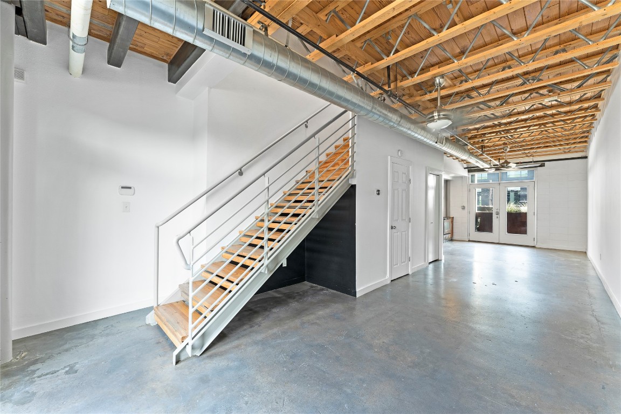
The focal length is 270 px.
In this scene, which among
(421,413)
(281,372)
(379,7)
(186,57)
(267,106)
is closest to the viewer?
(421,413)

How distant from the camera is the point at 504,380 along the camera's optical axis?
2232 mm

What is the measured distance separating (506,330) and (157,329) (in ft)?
13.0

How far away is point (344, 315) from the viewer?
352 cm

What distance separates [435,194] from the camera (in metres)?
6.97

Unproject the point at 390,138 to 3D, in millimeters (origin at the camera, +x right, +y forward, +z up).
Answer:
(1464, 5023, 1256)

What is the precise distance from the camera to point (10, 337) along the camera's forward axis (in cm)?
243

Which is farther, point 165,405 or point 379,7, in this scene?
point 379,7

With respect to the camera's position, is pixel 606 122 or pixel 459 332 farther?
pixel 606 122

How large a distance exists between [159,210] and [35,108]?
1643mm

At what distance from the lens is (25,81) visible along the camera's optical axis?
9.46ft

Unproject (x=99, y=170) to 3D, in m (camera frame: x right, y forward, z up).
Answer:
(-2.58, 3.34, 0.45)

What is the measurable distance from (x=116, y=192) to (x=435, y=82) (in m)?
4.63

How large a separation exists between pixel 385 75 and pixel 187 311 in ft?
14.7

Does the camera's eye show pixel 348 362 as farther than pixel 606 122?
No

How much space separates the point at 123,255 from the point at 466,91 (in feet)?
19.3

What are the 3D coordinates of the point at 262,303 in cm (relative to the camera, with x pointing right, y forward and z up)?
(-68, 392, -138)

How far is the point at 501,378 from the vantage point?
89.0 inches

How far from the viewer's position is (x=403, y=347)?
2748 mm

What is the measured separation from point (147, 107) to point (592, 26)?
5.42m

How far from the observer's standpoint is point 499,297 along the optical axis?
167 inches

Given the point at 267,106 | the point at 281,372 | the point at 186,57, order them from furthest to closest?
the point at 267,106 → the point at 186,57 → the point at 281,372

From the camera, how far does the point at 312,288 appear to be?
4.64 meters
